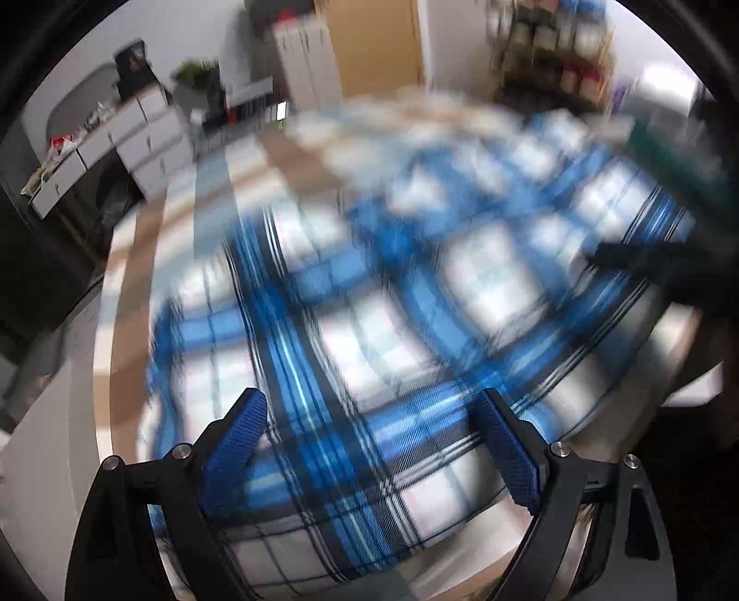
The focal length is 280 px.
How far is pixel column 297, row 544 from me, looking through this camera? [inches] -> 3.7
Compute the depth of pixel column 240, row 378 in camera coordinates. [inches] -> 5.9
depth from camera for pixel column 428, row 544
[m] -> 0.092
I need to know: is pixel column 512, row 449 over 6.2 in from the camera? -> Nope
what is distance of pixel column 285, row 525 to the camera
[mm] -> 100
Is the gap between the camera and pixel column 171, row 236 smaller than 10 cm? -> Nope
